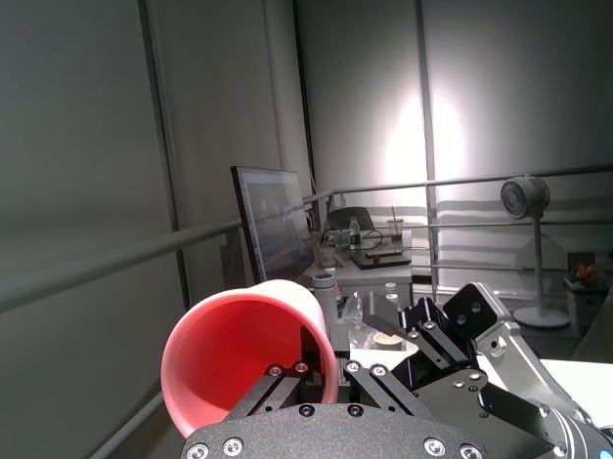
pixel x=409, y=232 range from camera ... 2.528 m
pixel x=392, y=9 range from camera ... 2.952 m
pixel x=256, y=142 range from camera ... 2.147 m
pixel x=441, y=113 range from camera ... 2.966 m
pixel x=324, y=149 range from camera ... 3.391 m
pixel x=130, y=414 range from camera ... 1.039 m
